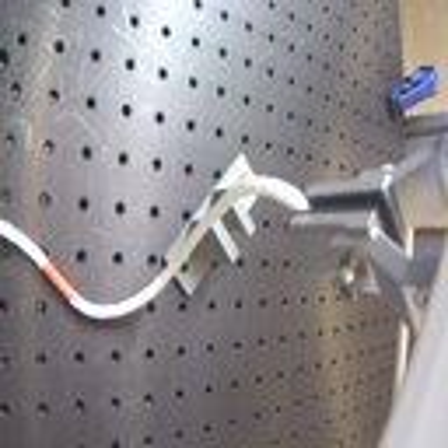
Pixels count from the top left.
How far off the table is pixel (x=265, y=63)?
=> 0 millimetres
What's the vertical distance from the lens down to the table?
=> 230 millimetres
